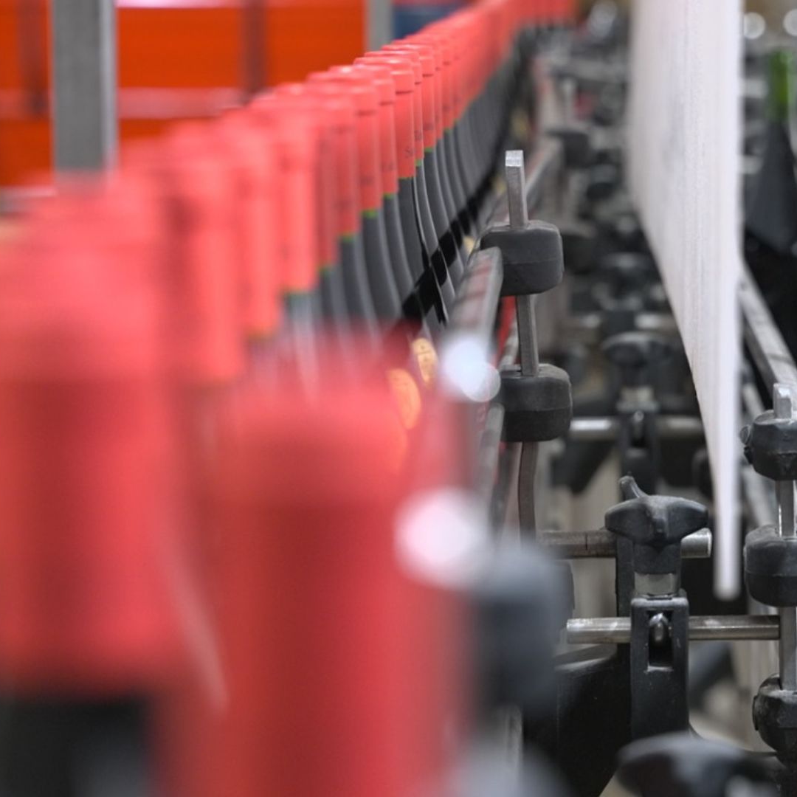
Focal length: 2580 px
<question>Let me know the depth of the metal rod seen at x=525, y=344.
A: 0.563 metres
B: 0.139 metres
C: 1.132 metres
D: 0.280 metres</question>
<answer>C: 1.132 metres</answer>
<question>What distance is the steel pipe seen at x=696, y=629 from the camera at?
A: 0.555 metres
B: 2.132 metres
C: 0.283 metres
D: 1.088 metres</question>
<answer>D: 1.088 metres</answer>
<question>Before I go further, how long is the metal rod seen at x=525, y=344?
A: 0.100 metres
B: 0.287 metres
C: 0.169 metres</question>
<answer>C: 0.169 metres</answer>
